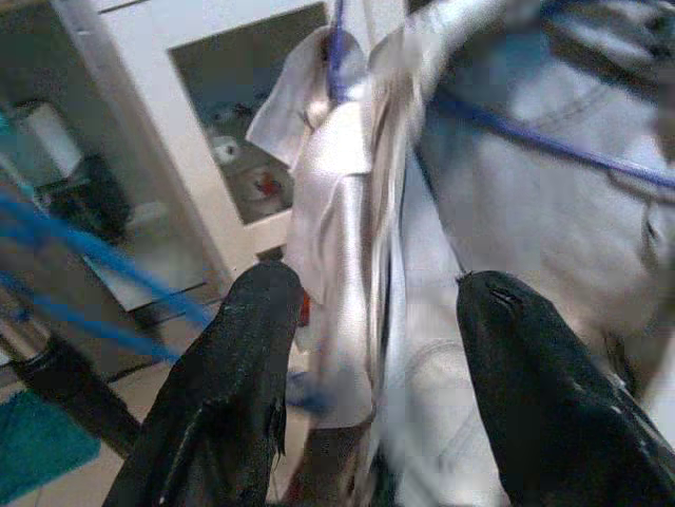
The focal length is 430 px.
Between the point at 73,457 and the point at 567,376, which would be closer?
the point at 567,376

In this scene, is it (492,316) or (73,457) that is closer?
(492,316)

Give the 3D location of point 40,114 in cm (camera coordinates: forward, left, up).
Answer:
(87.2, 61.8, 30.2)

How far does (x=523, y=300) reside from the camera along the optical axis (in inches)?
3.05

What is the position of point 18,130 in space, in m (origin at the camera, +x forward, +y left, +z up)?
(0.850, 0.647, 0.263)

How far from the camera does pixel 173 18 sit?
0.601 metres

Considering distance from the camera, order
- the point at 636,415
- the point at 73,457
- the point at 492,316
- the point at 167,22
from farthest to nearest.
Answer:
1. the point at 73,457
2. the point at 167,22
3. the point at 492,316
4. the point at 636,415

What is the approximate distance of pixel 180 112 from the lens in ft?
2.305

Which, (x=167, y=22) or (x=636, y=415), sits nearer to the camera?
(x=636, y=415)

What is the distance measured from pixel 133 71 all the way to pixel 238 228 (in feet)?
1.085

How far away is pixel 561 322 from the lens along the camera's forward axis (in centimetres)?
7.3

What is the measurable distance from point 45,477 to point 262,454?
3.576ft

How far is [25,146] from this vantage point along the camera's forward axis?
0.864 m

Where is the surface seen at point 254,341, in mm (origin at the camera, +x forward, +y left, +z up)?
(71, 14, -14)

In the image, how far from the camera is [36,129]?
2.845 feet

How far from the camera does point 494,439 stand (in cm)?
8.2

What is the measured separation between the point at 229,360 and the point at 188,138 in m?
0.753

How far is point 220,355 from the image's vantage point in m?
0.066

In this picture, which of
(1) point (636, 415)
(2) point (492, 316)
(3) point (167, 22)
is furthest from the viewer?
(3) point (167, 22)

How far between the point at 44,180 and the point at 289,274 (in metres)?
1.033

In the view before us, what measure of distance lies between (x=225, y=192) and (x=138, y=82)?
235 mm

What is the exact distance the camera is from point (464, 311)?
0.094 metres
